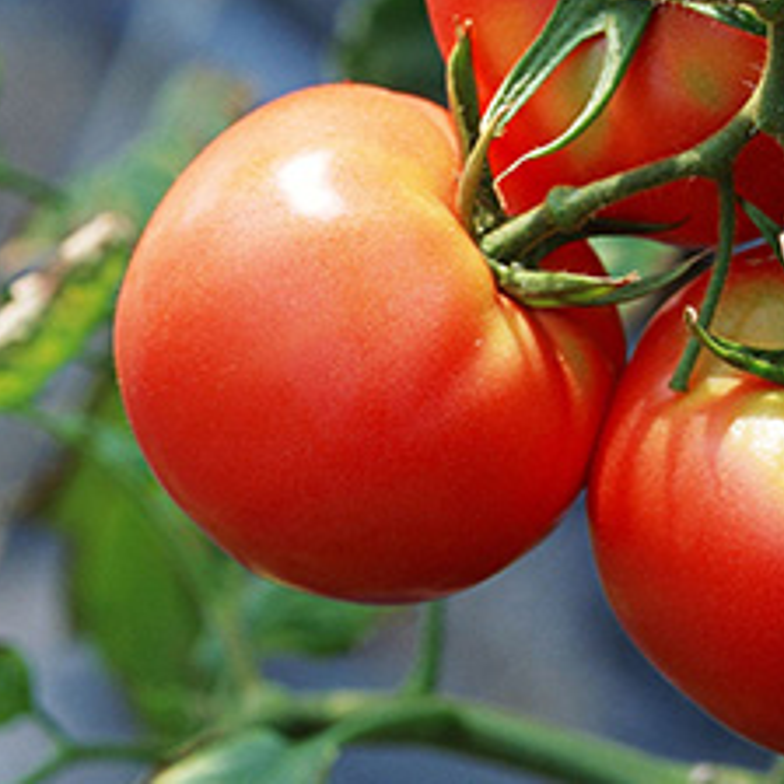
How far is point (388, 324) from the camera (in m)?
0.519
